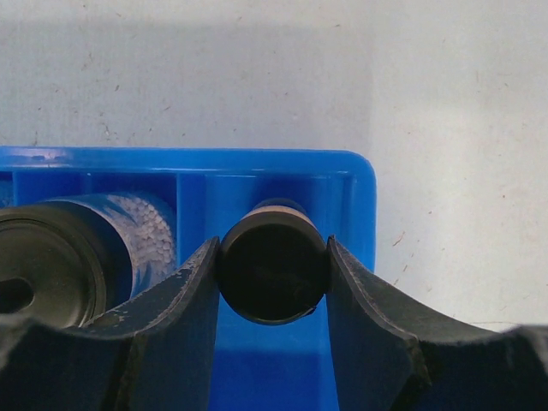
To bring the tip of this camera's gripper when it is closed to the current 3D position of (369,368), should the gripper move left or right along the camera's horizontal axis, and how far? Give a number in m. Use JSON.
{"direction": "right", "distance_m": 0.020}

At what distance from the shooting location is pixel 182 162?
15.8 centimetres

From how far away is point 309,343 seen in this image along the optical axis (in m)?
0.246

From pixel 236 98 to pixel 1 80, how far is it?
155mm

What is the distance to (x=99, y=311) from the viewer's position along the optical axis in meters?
0.135

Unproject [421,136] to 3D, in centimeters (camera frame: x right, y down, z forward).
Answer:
(9.6, -4.5, 23.8)

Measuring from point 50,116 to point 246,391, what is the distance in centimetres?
22.6

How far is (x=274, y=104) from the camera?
9.40 inches

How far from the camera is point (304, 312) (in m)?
0.131

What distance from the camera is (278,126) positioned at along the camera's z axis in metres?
0.240

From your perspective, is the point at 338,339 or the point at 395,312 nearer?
the point at 395,312

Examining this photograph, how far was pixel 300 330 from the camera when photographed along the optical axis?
0.246 metres

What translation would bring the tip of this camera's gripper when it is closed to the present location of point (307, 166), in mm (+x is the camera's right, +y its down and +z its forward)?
(14, -34, 9)

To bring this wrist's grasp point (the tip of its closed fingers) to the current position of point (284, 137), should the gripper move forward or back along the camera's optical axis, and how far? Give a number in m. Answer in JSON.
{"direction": "forward", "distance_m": 0.091}

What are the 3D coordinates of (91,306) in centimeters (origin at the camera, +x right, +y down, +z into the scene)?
(-6.6, 3.7, 13.4)

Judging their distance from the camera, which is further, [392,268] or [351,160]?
[392,268]

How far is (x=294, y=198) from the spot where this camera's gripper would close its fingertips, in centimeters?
9.2

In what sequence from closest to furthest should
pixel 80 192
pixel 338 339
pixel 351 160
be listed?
1. pixel 338 339
2. pixel 351 160
3. pixel 80 192

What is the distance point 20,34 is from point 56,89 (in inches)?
1.64

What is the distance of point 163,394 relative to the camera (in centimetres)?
6.8

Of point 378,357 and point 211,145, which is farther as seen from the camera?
point 211,145

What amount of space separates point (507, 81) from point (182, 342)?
0.837 feet

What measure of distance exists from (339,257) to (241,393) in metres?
0.179

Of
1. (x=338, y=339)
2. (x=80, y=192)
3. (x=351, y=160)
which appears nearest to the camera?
(x=338, y=339)

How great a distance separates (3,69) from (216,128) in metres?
0.145

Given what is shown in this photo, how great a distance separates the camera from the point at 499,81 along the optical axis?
0.770ft

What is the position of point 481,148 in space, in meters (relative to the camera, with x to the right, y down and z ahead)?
(0.136, -0.037, 0.238)
